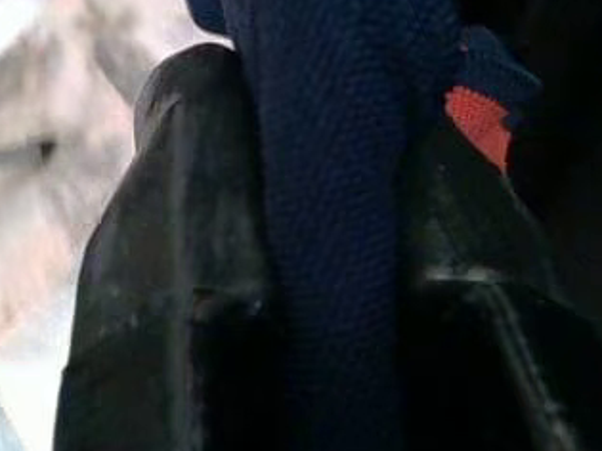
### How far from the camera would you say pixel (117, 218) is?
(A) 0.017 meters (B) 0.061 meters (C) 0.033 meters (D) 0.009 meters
B

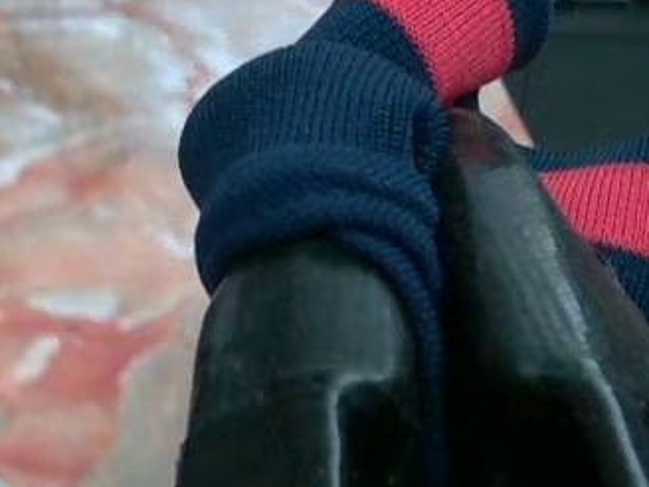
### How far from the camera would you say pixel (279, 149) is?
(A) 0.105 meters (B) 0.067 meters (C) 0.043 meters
B

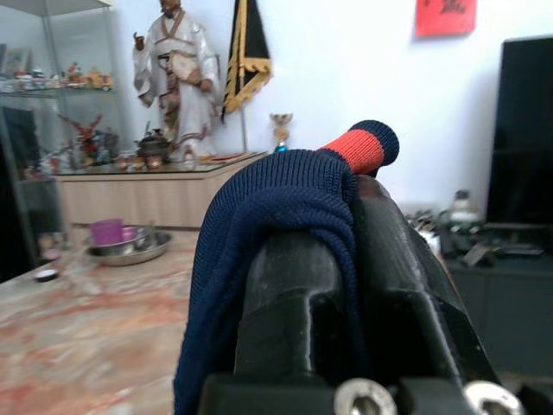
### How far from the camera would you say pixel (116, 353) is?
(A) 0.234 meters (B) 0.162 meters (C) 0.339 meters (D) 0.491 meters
D

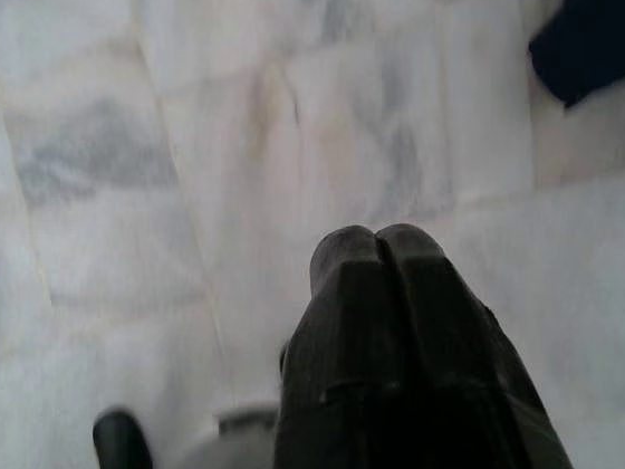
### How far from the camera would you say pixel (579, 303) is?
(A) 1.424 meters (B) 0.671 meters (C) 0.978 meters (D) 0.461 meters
B

